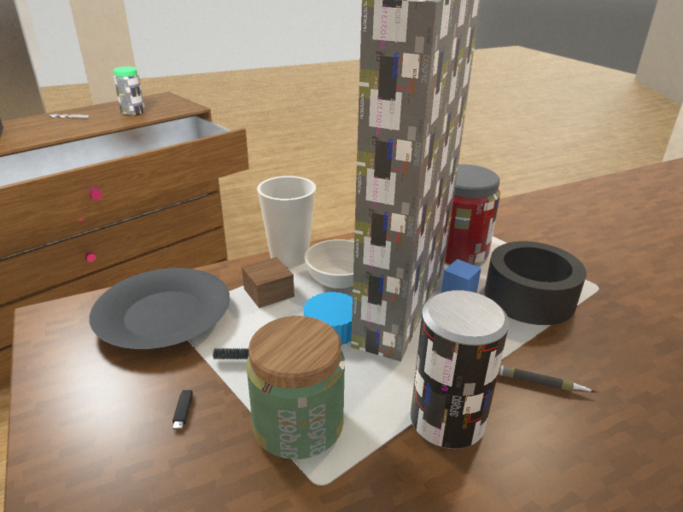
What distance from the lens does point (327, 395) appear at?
15.93 inches

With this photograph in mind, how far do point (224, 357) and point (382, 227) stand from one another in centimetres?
20.7

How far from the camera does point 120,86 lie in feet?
4.716

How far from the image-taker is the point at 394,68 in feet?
1.302

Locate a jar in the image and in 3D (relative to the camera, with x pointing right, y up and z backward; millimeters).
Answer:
(296, 386), at (-33, -97, -391)

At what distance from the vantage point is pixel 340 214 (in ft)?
7.845

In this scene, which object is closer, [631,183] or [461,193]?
[461,193]

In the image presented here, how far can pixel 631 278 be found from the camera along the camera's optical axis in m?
0.677

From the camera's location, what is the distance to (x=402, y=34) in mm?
383

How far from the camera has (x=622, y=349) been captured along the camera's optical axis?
560 millimetres

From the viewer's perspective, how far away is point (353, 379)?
0.515m

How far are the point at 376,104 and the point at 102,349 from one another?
1.230 feet

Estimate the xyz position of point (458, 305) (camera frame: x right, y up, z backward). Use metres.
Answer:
(0.092, -0.039, -0.416)

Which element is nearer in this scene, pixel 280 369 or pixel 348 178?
pixel 280 369

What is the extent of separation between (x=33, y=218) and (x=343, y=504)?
40.92 inches

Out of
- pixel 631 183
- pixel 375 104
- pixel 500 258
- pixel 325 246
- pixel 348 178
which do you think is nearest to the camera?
pixel 375 104

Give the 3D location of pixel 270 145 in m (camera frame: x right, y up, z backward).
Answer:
(-0.425, 0.658, -3.153)
